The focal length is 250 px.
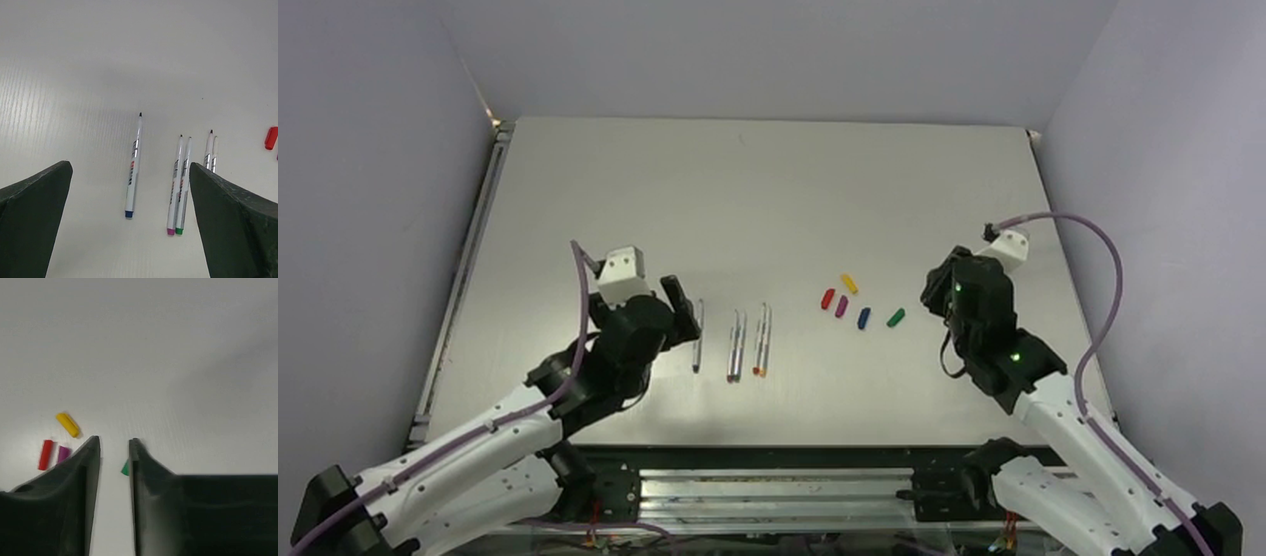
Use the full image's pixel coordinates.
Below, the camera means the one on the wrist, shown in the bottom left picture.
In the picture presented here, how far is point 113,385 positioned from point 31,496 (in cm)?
30.4

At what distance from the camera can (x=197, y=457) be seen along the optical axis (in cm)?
29.4

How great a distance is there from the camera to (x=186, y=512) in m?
0.043

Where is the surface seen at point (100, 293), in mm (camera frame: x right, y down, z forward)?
(-60, -194, 384)

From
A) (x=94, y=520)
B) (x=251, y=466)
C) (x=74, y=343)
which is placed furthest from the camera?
(x=74, y=343)

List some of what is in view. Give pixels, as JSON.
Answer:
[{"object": "green cap", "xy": [124, 468]}]

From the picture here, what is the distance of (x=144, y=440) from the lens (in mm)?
313

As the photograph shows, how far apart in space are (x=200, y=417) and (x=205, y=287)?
185mm

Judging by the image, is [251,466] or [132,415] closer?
[251,466]

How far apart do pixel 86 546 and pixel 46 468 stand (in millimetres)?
267

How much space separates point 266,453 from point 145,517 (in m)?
0.248

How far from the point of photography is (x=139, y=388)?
33.1cm

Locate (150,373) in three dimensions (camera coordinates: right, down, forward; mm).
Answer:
(15, -58, 332)

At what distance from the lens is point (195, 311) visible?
0.339m

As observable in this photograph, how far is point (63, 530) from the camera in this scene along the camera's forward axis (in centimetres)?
6.0

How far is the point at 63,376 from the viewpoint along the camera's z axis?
1.191 ft

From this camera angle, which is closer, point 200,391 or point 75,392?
point 200,391

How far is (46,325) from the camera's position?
39.4 centimetres
